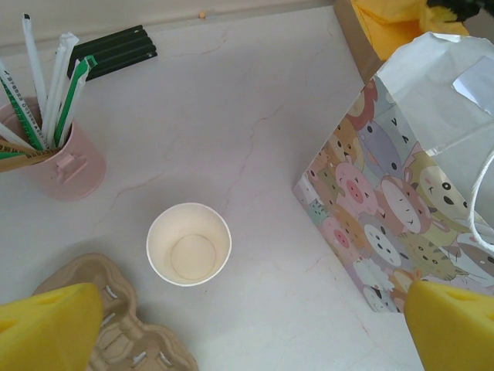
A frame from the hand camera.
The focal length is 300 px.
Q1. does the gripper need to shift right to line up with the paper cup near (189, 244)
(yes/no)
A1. No

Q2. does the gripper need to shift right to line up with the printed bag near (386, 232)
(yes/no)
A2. Yes

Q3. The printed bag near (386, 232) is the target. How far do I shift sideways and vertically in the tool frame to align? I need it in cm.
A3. Right 13.2cm / down 9.6cm

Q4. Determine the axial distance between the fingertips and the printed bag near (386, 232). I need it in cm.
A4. About 17.6cm

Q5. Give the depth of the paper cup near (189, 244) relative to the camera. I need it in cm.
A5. About 41.9cm

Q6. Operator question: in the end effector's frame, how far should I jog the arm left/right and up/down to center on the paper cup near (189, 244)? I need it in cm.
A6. Left 8.4cm / down 18.4cm

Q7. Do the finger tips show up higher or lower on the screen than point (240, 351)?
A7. Higher

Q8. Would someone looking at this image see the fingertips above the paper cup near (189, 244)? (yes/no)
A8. No

